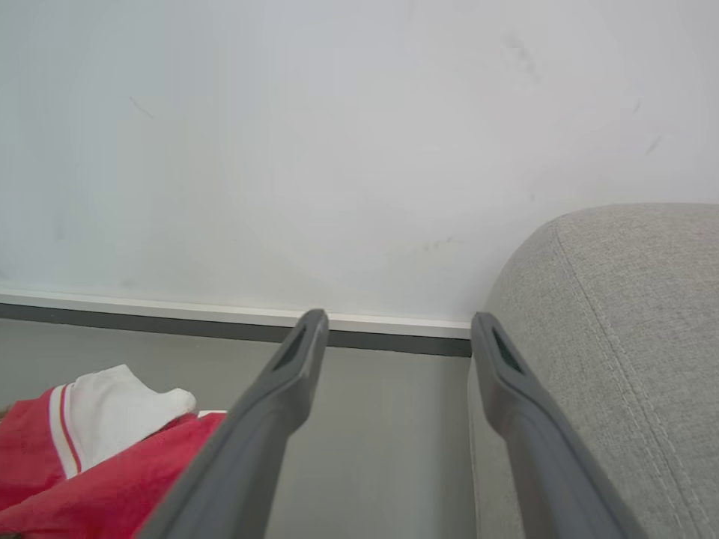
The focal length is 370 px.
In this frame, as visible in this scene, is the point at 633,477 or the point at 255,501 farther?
the point at 633,477

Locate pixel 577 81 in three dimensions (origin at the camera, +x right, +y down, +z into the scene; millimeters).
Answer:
(219, -192, 354)

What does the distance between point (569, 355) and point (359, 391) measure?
393 mm

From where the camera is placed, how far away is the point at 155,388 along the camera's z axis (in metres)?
0.560

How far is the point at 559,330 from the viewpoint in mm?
211

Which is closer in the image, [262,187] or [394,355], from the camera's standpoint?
[262,187]

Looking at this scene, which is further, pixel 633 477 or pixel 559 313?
pixel 559 313

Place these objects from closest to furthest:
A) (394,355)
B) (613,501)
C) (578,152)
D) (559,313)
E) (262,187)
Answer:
(613,501) → (559,313) → (578,152) → (262,187) → (394,355)

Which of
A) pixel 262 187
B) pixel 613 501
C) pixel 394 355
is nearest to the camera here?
pixel 613 501

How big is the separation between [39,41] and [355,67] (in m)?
0.353

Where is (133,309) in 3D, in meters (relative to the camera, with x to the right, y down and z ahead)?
(-0.373, 0.068, 0.637)

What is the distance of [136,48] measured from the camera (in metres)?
0.422

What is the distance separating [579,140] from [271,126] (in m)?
0.345

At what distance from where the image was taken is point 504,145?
15.81 inches

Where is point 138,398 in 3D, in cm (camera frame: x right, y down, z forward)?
(-20.5, 12.1, 35.0)

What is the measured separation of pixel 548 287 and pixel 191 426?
1.012ft

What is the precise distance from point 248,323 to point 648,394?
1.837 feet

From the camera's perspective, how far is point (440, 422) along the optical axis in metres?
0.488

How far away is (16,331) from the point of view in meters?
0.674

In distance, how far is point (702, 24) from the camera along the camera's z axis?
304 mm

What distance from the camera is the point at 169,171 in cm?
49.7

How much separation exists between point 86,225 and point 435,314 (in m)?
0.528

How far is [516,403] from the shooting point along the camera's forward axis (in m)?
0.070
